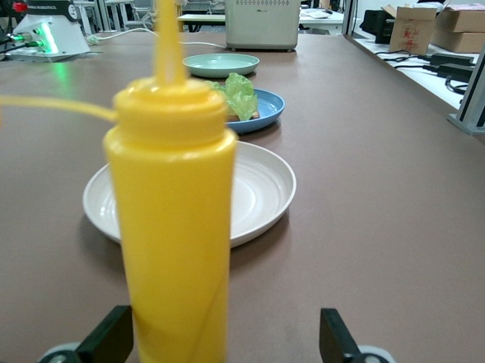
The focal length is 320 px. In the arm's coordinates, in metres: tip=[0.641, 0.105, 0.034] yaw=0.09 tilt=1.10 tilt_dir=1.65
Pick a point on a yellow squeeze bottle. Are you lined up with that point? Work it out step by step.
Yellow squeeze bottle: at (171, 239)
Where the gripper would land if it went straight down: (229, 314)
Gap right in the image ≈ -0.017 m
Gap up in the image ≈ -0.018 m (as if seen from straight overhead; perspective puts the point's pixel above the landing spot)
Image right, in the arm's axes = (cos(yaw), sin(yaw)) = (cos(0.09), sin(0.09)) = (0.996, 0.090)
Image up, in the arm's axes = (-sin(yaw), cos(yaw)) = (-0.090, 0.996)
Move = gap right × image right + gap up × image up = -0.017 × (0.996, 0.090) + (-0.018) × (-0.090, 0.996) = (-0.015, -0.019) m
Goal = tip + move = (0.641, 0.105) + (-0.015, -0.019) = (0.626, 0.086) m
Length of the move = √((-0.015)² + (-0.019)²) = 0.024 m
Lined up (within 0.02 m)? 0.024 ≥ 0.02, so no
